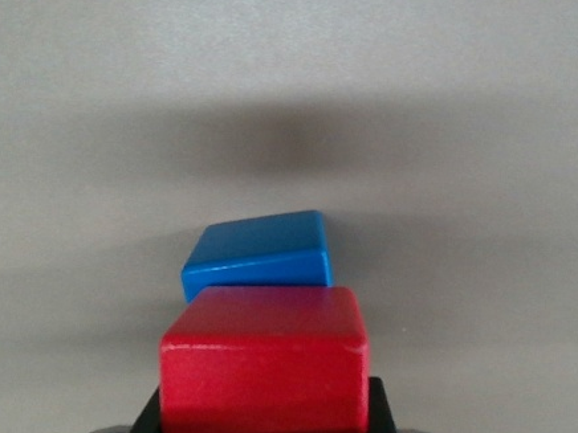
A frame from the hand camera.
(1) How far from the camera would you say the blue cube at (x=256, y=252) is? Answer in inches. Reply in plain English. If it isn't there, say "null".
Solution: The camera sees the blue cube at (x=256, y=252) at a depth of 6.9 inches.
